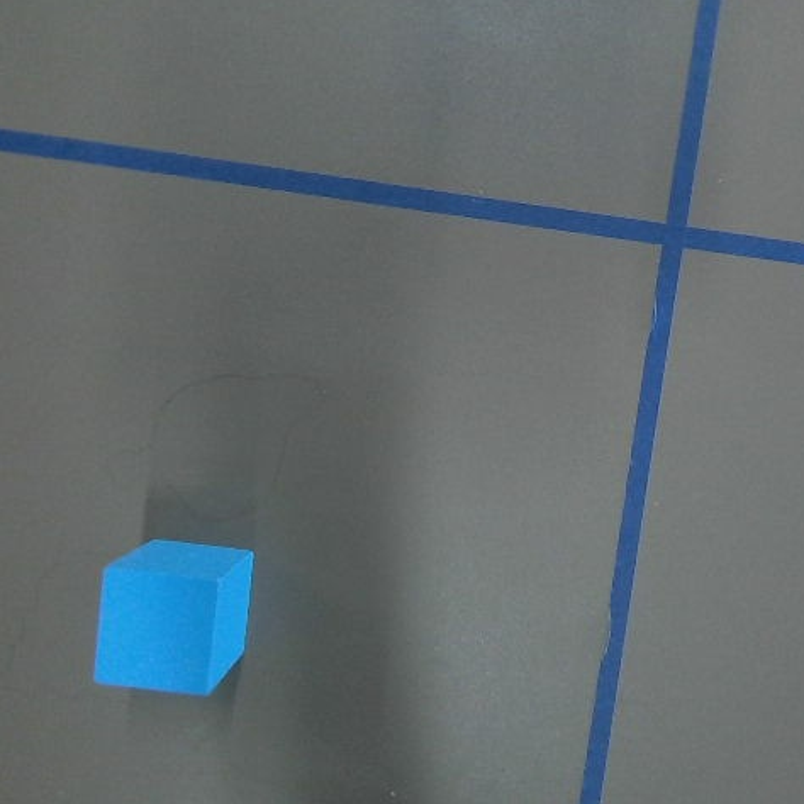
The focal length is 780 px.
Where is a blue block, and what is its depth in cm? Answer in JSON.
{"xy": [175, 596], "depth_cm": 32.5}
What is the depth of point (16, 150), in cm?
36.1
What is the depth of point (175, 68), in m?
0.361
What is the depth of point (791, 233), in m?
0.372
